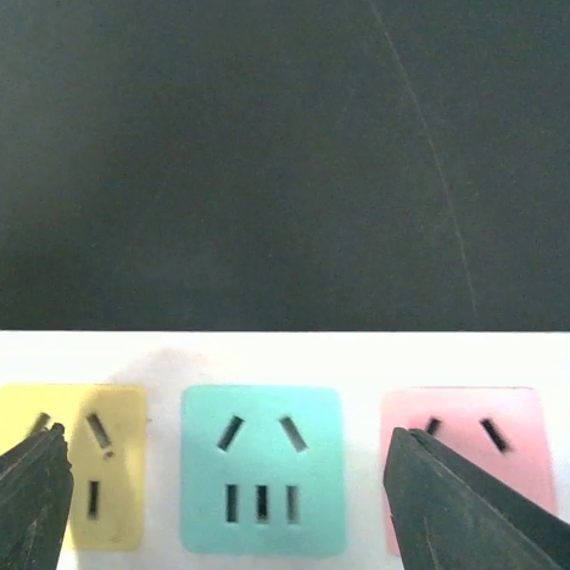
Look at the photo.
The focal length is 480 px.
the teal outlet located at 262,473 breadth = 3.3 cm
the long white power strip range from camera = 10.2 cm
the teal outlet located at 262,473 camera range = 9.7 cm
